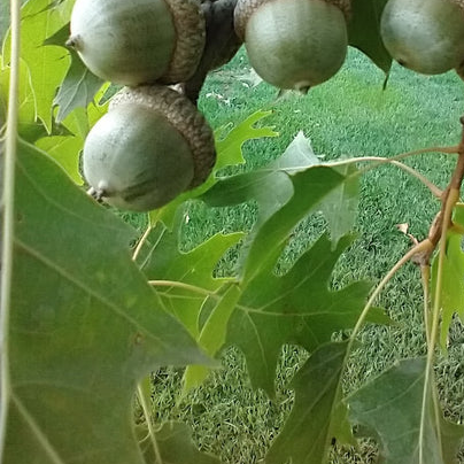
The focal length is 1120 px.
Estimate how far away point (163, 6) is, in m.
0.201
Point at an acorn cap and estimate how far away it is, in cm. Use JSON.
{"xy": [180, 16], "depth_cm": 20.1}
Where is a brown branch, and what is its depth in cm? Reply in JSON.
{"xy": [455, 178], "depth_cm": 24.1}
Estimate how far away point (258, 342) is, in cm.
29.4
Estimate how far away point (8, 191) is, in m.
0.204
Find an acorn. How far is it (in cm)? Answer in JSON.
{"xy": [139, 25], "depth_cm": 19.8}
